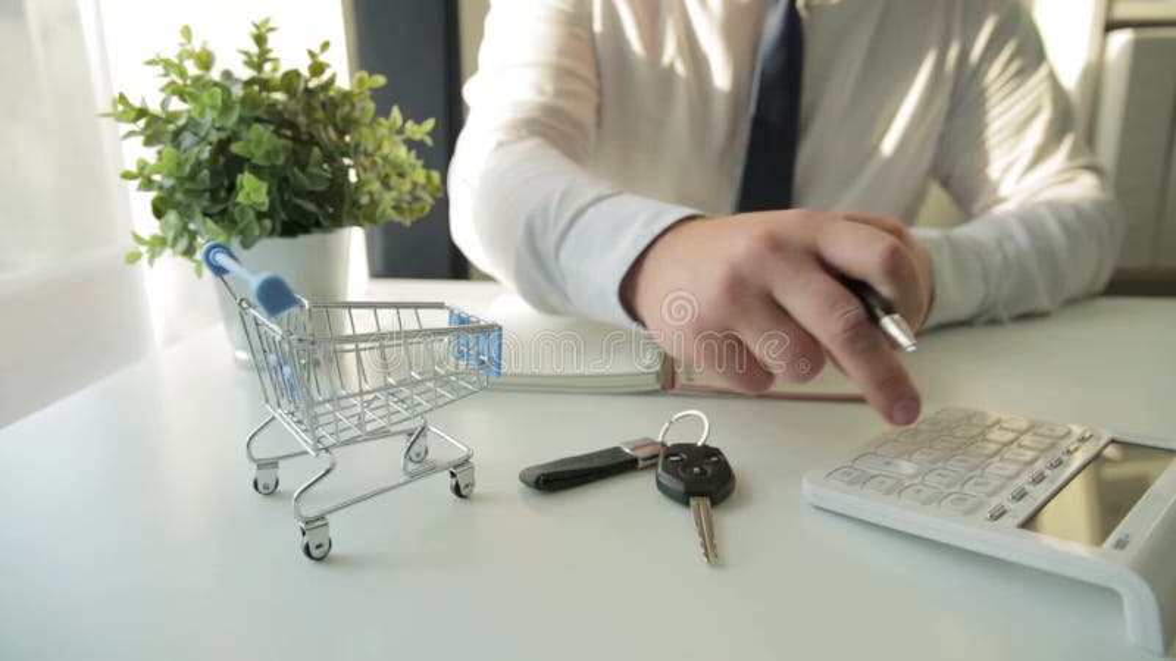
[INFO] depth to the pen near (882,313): 45.0 centimeters.
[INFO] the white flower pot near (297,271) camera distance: 58.1 centimeters.
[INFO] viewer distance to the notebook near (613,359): 57.3 centimeters.
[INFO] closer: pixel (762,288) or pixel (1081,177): Pixel (762,288).
